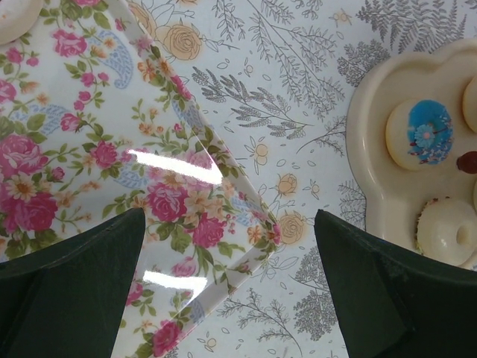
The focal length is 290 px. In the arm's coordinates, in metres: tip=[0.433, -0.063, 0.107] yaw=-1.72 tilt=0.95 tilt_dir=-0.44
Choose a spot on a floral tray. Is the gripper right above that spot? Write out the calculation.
Floral tray: at (106, 136)
Where the gripper would land: (192, 206)
Offset right in the picture ≈ -0.060 m
Offset up in the picture ≈ 0.051 m
Picture right, in the arm's axes = (cos(yaw), sin(yaw)) = (cos(-1.72), sin(-1.72)) = (-0.149, -0.989)
Picture up, in the arm's axes = (-sin(yaw), cos(yaw)) = (0.989, -0.149)
Move = offset right × picture right + offset up × picture up = -0.060 × (-0.149, -0.989) + 0.051 × (0.989, -0.149) = (0.059, 0.052) m
Target = tip + move = (0.433, -0.063) + (0.059, 0.052) = (0.492, -0.011) m
Length of the move = √(0.059² + 0.052²) = 0.079 m
Lined up (within 0.02 m)? 0.079 ≥ 0.02, so no
